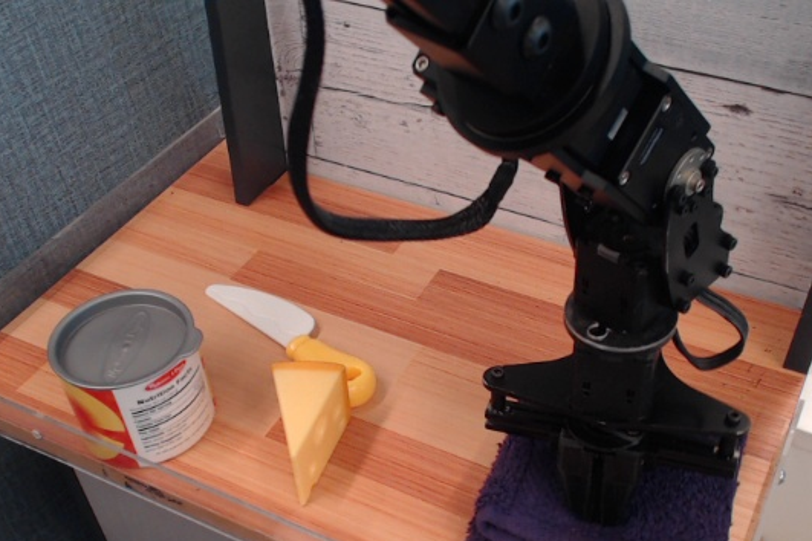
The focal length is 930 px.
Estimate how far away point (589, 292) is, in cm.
32.3
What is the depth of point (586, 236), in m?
0.310
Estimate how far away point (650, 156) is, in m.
0.255
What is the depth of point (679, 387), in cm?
36.6
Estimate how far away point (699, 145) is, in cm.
27.2
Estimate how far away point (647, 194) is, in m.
0.263
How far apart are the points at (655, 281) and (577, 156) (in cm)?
8.0
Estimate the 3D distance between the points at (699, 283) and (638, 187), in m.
0.071
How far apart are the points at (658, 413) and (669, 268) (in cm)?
8.0
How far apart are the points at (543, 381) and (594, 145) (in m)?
0.146
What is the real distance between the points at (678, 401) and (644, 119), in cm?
14.2
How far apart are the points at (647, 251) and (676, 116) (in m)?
0.056
